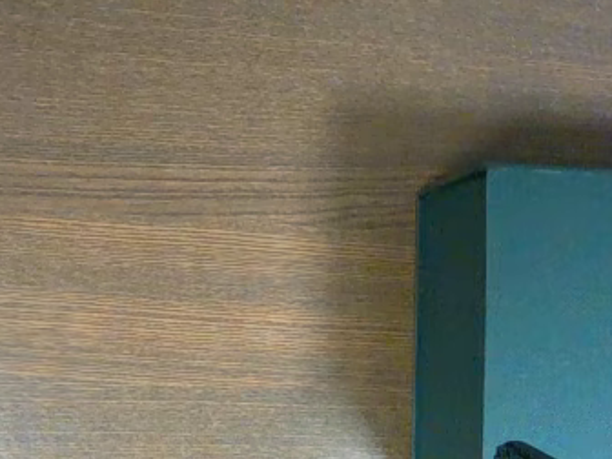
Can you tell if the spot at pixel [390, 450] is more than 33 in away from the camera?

no

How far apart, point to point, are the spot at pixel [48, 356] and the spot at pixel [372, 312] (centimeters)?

19.9 cm

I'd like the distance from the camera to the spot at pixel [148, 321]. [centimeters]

34.3 cm

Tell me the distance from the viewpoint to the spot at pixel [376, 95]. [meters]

0.393 m

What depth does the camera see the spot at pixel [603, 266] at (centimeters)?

31.7 cm

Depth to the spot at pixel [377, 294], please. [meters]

0.376 m

